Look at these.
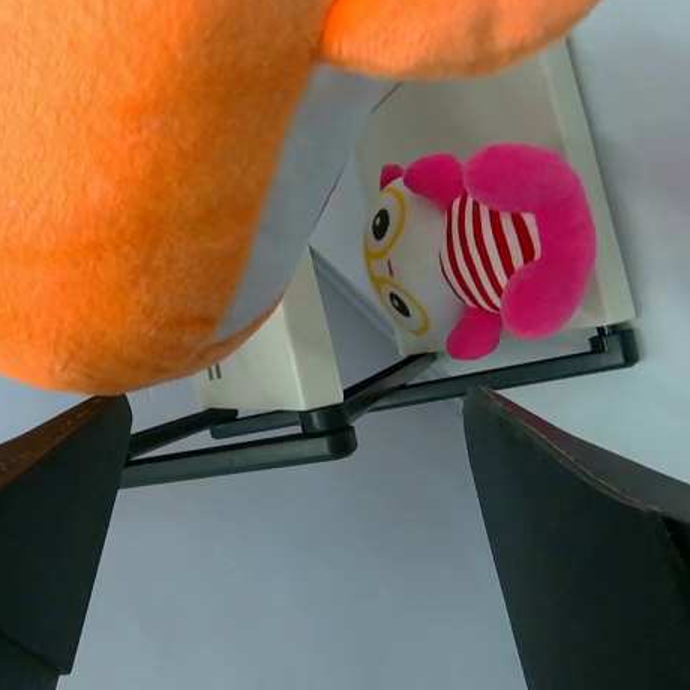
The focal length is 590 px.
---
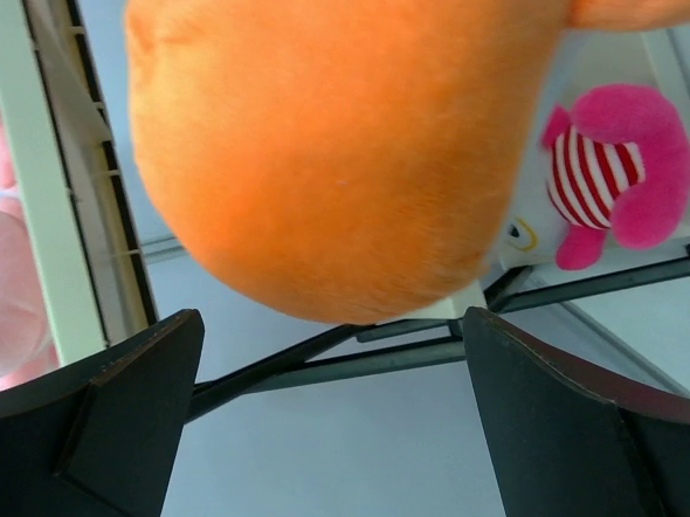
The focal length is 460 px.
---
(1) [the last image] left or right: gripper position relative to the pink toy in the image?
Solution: Left.
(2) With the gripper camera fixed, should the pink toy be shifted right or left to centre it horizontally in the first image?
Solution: Left.
